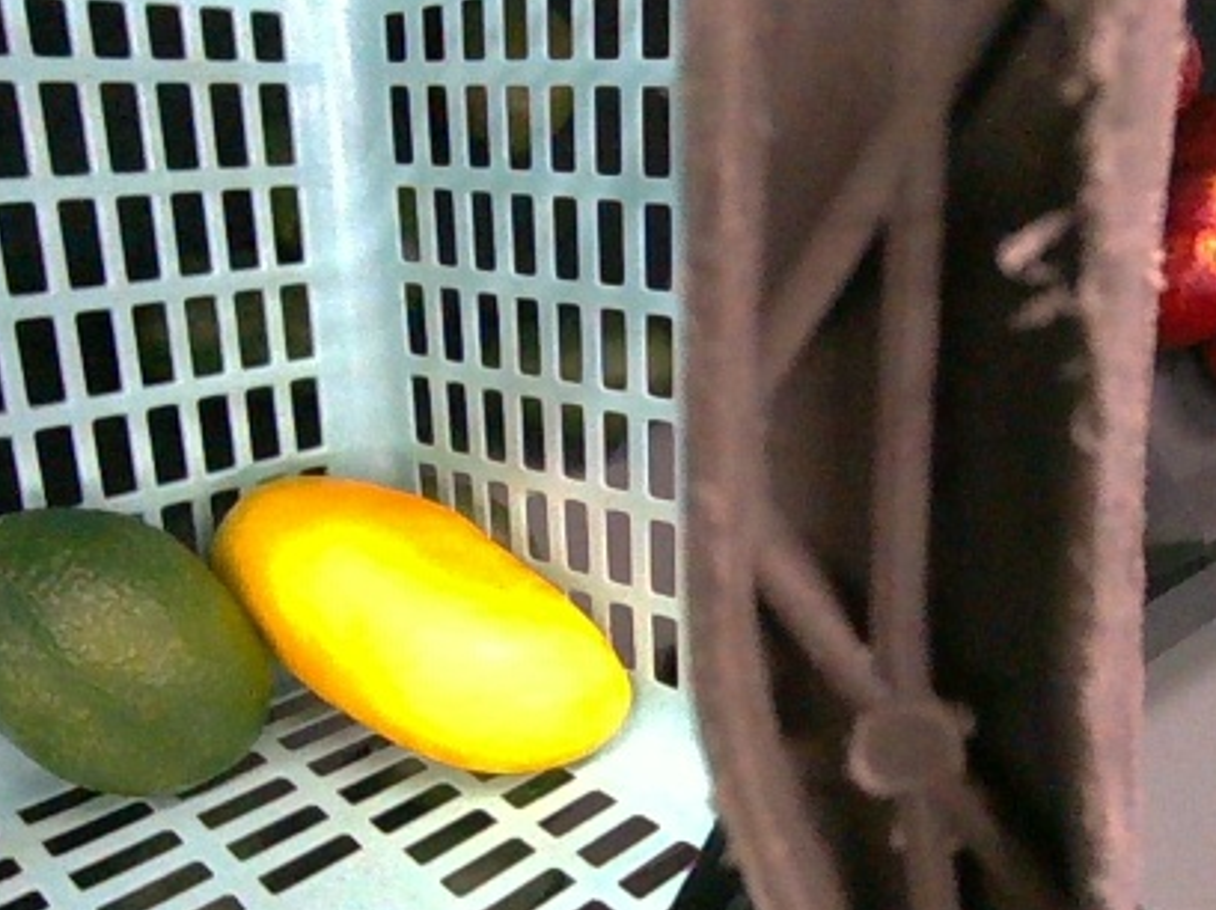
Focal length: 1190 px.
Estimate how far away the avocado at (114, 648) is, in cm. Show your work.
Physical size ≈ 6.5 cm
Edges: (114, 512), (114, 795)
Size in the image = 795 − 512 = 283 px
Distance from the camera = focal length × physical size / size in the image = 1190 × 6.5 / 283 = 27.3 cm
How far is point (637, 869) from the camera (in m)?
0.26
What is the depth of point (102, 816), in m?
0.28
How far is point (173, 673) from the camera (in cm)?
26.9
